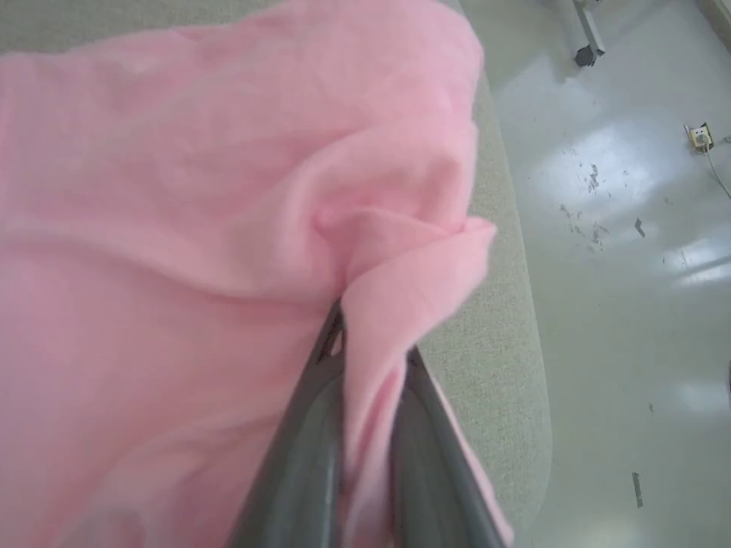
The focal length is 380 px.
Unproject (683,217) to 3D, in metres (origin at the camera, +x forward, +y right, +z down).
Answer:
(1.410, 1.177, -0.210)

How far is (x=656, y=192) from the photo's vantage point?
135.7 centimetres

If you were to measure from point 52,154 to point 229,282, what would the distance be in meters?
0.079

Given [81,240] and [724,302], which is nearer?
[81,240]

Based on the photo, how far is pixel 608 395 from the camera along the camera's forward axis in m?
0.976

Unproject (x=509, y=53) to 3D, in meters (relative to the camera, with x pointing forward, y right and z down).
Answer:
(1.112, 0.426, -0.650)

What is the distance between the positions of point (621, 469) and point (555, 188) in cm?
74.2

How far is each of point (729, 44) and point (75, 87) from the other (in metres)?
3.174

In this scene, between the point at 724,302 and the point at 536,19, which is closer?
the point at 536,19

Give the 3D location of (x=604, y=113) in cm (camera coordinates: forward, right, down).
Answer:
(130.8, 82.5, -55.2)

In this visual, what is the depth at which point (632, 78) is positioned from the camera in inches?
56.97

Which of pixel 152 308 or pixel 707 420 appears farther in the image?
pixel 707 420

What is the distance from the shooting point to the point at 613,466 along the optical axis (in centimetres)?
92.1

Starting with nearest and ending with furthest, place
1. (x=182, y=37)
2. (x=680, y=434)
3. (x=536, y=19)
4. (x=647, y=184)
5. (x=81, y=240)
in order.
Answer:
1. (x=81, y=240)
2. (x=182, y=37)
3. (x=680, y=434)
4. (x=536, y=19)
5. (x=647, y=184)

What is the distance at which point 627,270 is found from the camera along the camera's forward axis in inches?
45.31

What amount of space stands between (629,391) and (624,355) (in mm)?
94

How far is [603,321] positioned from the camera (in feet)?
3.399

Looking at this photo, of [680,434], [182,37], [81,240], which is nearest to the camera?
[81,240]

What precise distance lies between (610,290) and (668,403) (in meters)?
0.366

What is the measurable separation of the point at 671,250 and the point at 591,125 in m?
0.512

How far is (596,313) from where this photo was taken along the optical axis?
3.384ft

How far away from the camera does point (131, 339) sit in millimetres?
116

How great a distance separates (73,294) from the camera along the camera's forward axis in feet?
0.377
